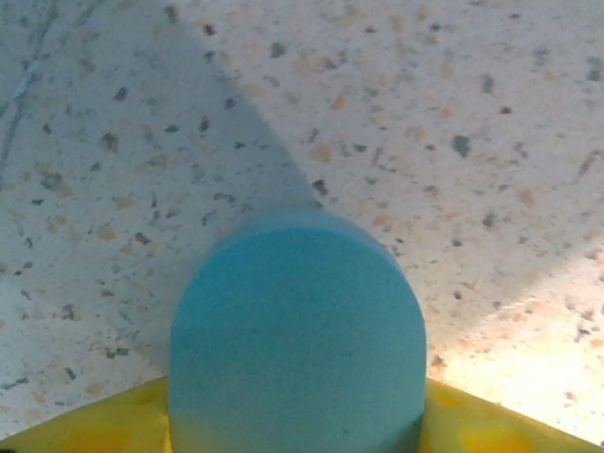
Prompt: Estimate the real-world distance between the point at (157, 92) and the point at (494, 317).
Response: 81 millimeters

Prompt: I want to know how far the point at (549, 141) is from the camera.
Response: 89 millimeters

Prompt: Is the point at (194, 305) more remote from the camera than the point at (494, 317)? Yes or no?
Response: no

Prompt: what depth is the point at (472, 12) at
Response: 84 millimeters

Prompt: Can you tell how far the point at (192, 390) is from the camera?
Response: 69 millimeters

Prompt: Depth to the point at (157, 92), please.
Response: 86 millimeters

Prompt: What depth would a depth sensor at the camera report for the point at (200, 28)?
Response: 84 millimeters

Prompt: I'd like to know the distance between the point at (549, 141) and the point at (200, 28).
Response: 69 millimeters

